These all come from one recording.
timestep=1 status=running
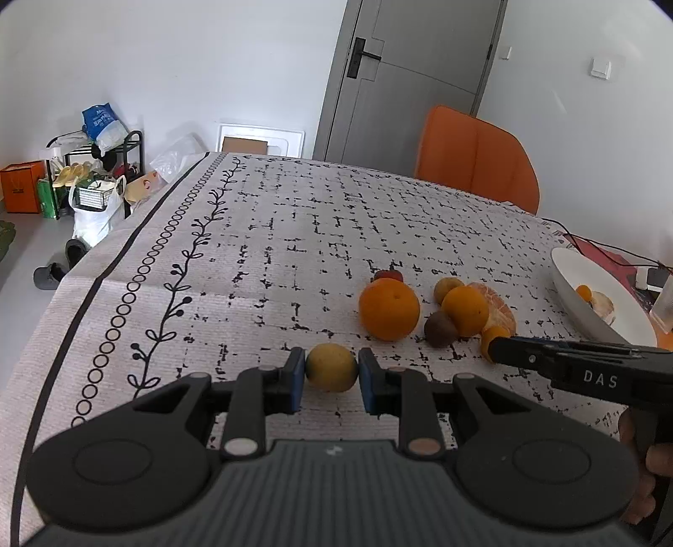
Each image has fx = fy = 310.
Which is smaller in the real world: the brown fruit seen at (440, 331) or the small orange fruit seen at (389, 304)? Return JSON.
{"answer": "brown fruit"}
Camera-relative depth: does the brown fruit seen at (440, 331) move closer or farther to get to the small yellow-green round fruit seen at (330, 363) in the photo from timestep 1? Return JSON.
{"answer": "closer"}
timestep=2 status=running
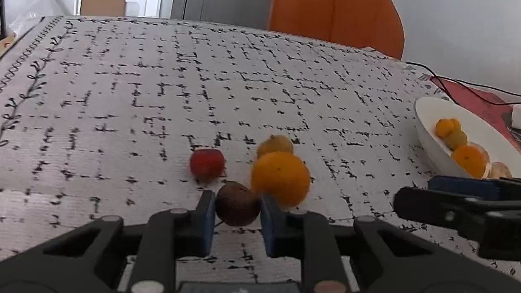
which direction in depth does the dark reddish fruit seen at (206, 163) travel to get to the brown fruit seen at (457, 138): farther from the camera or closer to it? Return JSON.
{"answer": "farther"}
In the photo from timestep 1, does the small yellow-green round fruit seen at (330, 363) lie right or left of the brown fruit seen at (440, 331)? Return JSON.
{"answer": "left"}
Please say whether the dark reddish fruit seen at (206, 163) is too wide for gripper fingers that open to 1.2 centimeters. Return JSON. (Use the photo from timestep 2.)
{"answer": true}
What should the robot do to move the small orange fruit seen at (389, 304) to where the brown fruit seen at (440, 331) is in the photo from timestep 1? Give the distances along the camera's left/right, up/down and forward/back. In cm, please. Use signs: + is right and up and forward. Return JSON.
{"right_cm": 3.9, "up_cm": -2.0, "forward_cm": 1.2}
